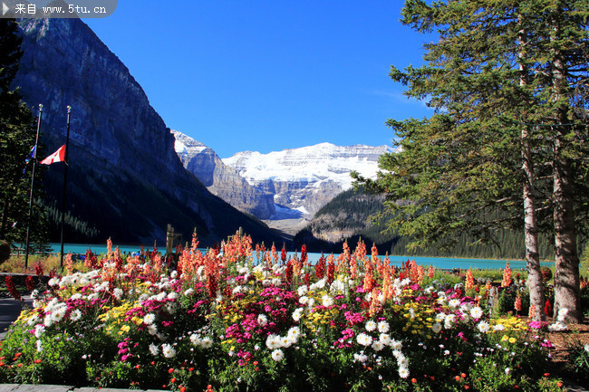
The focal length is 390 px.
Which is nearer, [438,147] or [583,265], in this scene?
[438,147]

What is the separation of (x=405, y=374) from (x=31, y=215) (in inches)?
888

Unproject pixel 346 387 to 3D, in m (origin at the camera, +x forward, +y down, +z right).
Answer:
(5.27, 2.57, 0.70)

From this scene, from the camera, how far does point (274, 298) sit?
663 centimetres

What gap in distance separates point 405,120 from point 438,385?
10.4m

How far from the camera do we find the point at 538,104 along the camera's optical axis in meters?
9.64

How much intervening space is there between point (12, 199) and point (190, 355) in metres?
22.7

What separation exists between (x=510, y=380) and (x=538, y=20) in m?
9.87

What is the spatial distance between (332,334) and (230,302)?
67.2 inches

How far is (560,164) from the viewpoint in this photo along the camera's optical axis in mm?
10367

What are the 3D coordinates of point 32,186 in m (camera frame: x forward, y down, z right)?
(21.08, -0.54, -14.11)

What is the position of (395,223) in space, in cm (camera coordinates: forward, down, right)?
(1245, 86, 321)

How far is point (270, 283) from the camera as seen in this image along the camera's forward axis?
740cm

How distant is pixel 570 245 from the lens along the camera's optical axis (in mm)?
10445

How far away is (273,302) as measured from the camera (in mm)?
6469

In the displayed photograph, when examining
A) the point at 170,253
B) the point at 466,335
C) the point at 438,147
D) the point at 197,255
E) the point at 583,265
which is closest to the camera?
the point at 466,335

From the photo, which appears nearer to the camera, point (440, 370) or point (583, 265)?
point (440, 370)

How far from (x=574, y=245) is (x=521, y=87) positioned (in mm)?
4571

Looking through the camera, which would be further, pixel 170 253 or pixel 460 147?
pixel 170 253

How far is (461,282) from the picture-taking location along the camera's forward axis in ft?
51.6

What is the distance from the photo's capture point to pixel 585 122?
998 cm

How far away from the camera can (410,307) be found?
6.35m

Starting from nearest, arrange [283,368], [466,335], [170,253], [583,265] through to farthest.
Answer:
[283,368]
[466,335]
[170,253]
[583,265]
